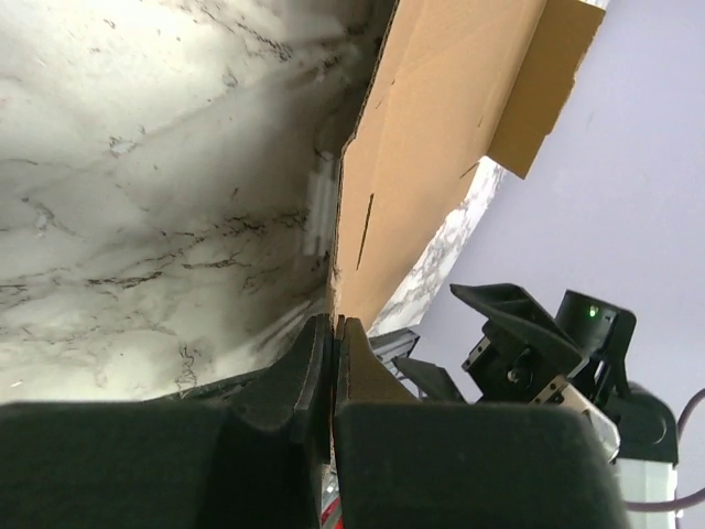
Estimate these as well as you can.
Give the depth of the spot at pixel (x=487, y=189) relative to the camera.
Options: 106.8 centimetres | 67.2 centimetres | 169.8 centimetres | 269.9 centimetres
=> 67.2 centimetres
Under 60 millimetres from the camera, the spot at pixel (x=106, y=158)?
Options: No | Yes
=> No
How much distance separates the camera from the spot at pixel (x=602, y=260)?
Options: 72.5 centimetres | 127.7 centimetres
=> 72.5 centimetres
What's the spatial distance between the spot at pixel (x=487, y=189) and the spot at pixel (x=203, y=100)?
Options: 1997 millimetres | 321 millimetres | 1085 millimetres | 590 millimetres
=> 590 millimetres
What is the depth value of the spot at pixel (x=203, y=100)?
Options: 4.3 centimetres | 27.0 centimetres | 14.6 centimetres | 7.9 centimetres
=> 14.6 centimetres
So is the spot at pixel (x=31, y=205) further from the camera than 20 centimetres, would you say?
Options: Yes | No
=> No
